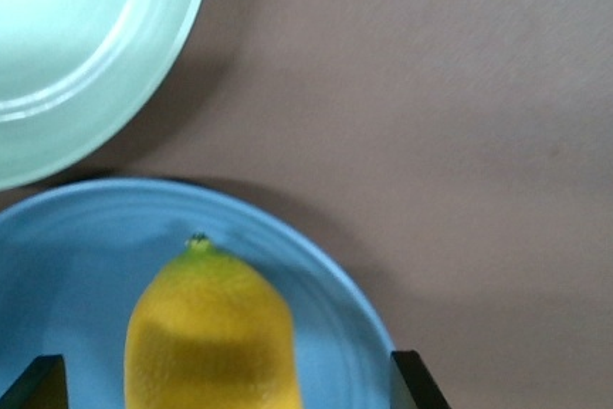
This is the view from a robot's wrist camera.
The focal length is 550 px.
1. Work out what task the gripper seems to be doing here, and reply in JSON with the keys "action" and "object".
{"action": "picking up or placing", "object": "lemon"}
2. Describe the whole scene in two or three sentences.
A yellow lemon with a greenish tip sits on a blue plate, with dark gripper fingertips visible on either side of it. Part of a pale green plate shows in the upper left corner. Both plates rest on a plain brownish-grey surface.
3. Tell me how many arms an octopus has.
An octopus has eight arms.
4. What about the lemon @ 213,394, within 3cm of the jaw tips?
Yes.
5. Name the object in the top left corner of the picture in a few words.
A pale mint-green plate
